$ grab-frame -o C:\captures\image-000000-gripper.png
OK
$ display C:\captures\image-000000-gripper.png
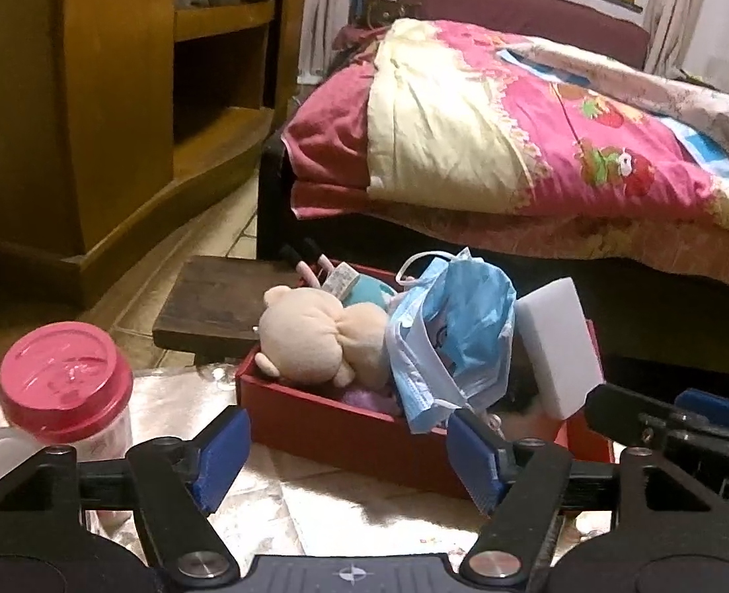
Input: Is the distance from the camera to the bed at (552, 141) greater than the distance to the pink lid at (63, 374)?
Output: Yep
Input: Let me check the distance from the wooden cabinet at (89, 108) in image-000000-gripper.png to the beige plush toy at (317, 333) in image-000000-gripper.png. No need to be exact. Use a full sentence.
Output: The beige plush toy at (317, 333) in image-000000-gripper.png lies at a distance from the wooden cabinet at (89, 108) in image-000000-gripper.png of about 0.61 meters.
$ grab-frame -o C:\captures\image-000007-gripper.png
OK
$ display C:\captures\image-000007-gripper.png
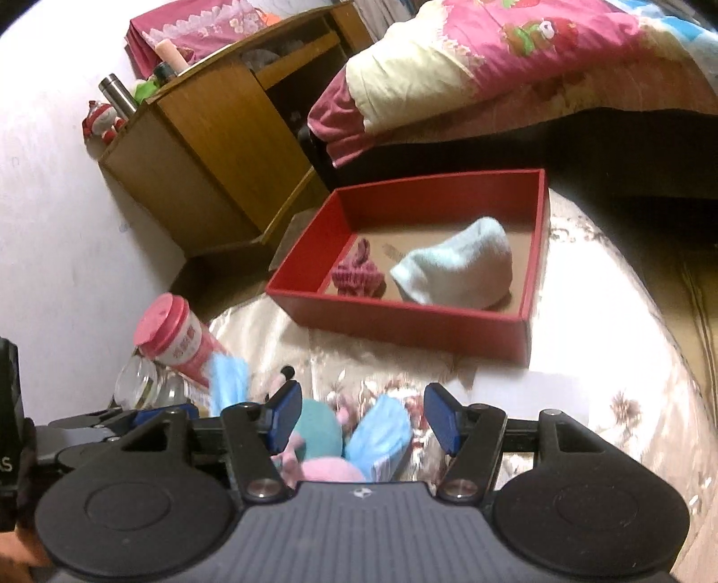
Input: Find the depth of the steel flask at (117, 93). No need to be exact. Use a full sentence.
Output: The estimated depth of the steel flask at (117, 93) from the camera is 0.60 meters.
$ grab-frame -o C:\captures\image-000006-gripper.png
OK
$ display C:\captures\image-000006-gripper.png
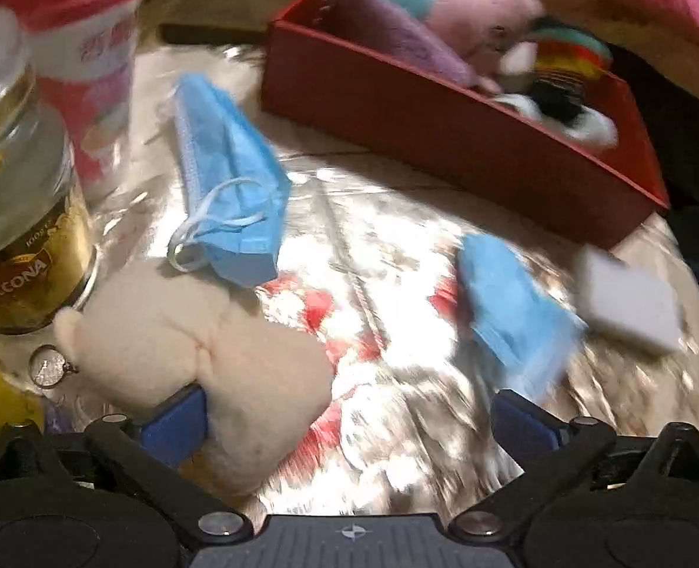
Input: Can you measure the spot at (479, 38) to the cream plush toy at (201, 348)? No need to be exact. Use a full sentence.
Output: In the real scene, the spot at (479, 38) and the cream plush toy at (201, 348) are separated by 0.29 meters, point to point.
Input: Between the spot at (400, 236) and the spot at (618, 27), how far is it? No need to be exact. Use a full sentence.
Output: The segment joining the spot at (618, 27) and the spot at (400, 236) has a length of 0.46 meters.
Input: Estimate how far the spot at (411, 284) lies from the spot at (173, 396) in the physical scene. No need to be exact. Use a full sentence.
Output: The vector from the spot at (173, 396) to the spot at (411, 284) has a length of 0.15 meters.
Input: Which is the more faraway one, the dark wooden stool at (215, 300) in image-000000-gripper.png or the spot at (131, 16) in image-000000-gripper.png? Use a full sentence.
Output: Given the dark wooden stool at (215, 300) in image-000000-gripper.png and the spot at (131, 16) in image-000000-gripper.png, the farther one from the lens is the spot at (131, 16) in image-000000-gripper.png.
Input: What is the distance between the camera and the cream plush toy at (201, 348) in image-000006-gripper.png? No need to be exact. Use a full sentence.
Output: The cream plush toy at (201, 348) in image-000006-gripper.png has a depth from the camera of 0.14 meters.
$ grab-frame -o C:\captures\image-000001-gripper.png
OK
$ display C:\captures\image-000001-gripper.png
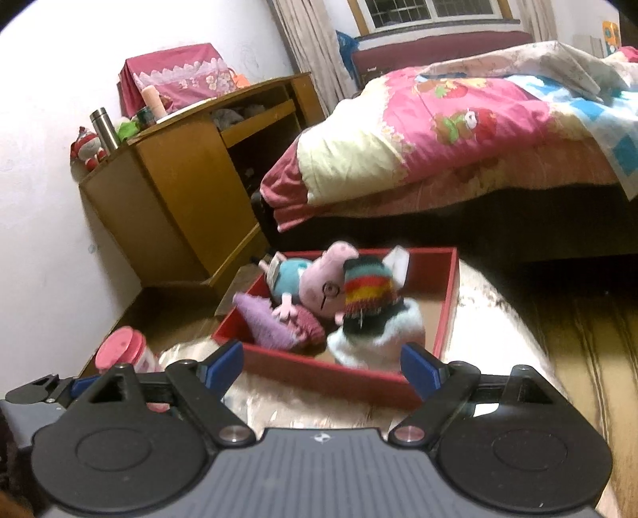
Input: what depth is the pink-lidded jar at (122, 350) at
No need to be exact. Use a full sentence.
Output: The pink-lidded jar at (122, 350) is at a depth of 0.29 meters.
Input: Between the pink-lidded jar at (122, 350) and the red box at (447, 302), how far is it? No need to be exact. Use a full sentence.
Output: Between the red box at (447, 302) and the pink-lidded jar at (122, 350), the distance is 0.37 meters.
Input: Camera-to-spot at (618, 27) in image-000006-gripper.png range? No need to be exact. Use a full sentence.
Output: Looking through the camera, the spot at (618, 27) in image-000006-gripper.png is about 0.41 meters away.
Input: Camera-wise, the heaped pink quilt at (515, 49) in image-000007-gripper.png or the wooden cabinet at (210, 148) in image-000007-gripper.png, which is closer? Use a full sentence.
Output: Looking at the heaped pink quilt at (515, 49) in image-000007-gripper.png and the wooden cabinet at (210, 148) in image-000007-gripper.png, the camera sits closer to the heaped pink quilt.
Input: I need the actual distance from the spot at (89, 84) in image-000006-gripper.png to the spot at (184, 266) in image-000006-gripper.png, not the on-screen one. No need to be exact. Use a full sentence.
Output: As the crow flies, the spot at (89, 84) in image-000006-gripper.png to the spot at (184, 266) in image-000006-gripper.png is 0.09 meters.
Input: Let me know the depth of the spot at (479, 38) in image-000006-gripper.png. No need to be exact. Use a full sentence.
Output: Measured from the camera, the spot at (479, 38) in image-000006-gripper.png is 0.28 meters away.
